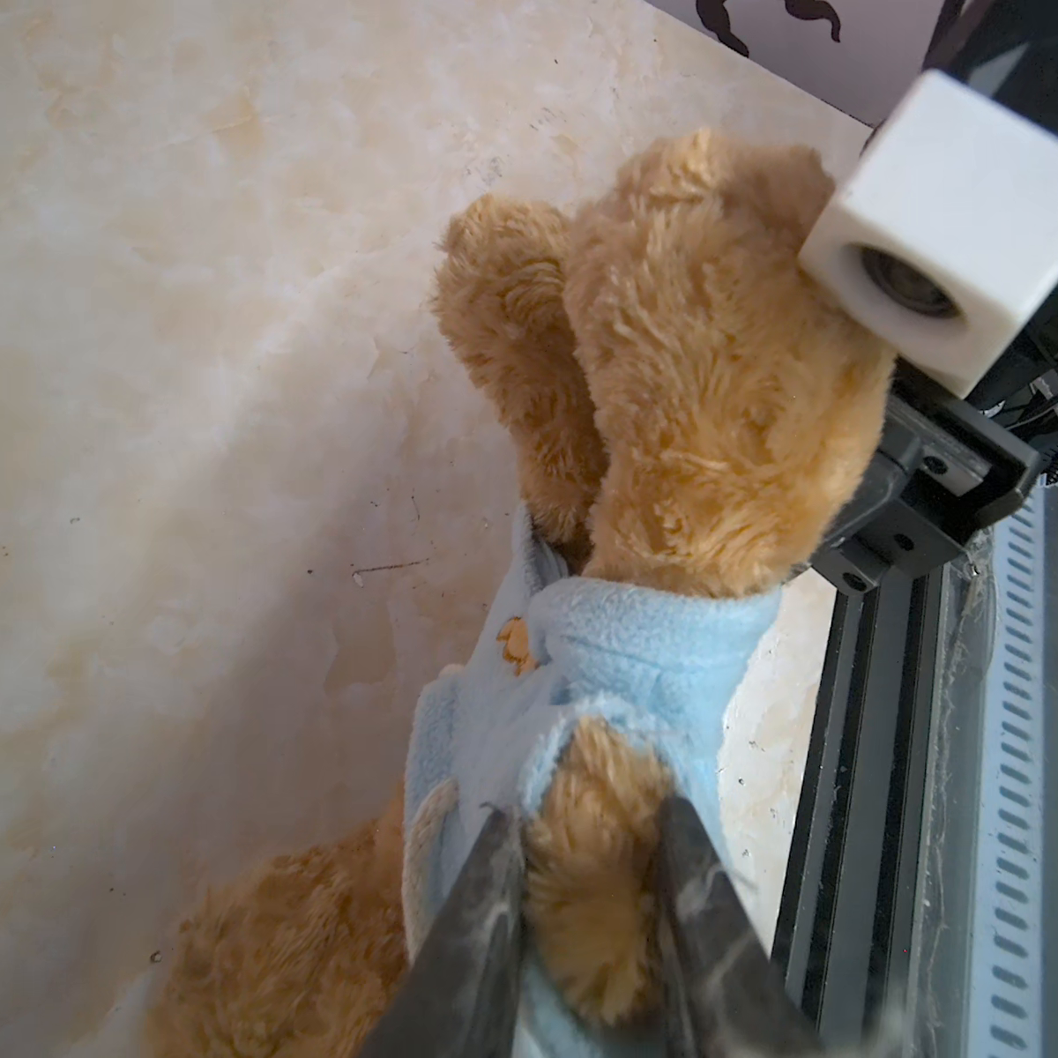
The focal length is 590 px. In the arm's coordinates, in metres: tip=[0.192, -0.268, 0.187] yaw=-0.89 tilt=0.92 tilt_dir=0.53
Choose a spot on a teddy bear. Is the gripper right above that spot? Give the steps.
Teddy bear: at (686, 387)
Where the gripper would land: (581, 845)
Offset right in the picture ≈ 0.015 m
Offset up in the picture ≈ 0.068 m
Picture right, in the arm's axes = (cos(yaw), sin(yaw)) = (cos(-0.89), sin(-0.89)) = (0.629, -0.777)
Picture up, in the arm's axes = (-sin(yaw), cos(yaw)) = (0.777, 0.629)
Move = offset right × picture right + offset up × picture up = 0.015 × (0.629, -0.777) + 0.068 × (0.777, 0.629) = (0.062, 0.031) m
New position = tip + move = (0.192, -0.268) + (0.062, 0.031) = (0.254, -0.237) m
Distance to move = √(0.062² + 0.031²) = 0.069 m
Lined up (within 0.02 m)? 0.069 ≥ 0.02, so no
